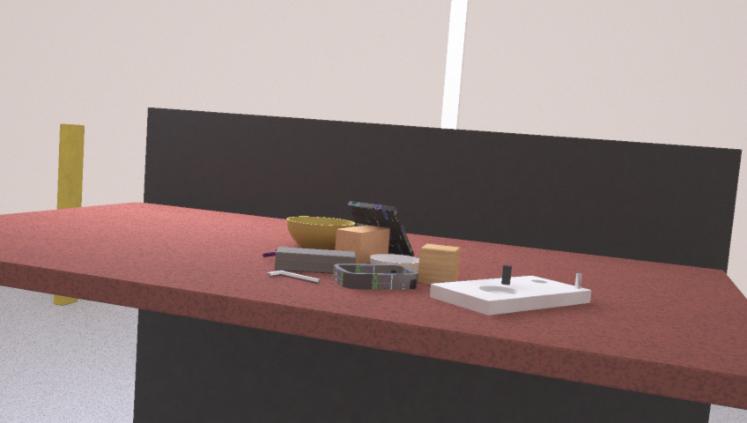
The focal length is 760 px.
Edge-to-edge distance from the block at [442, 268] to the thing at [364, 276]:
1.0 cm
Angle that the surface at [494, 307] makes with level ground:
90°
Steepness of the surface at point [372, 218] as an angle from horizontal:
44°
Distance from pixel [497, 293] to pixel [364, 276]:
16.0 cm
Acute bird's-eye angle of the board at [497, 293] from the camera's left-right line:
38°
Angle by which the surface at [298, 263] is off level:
90°
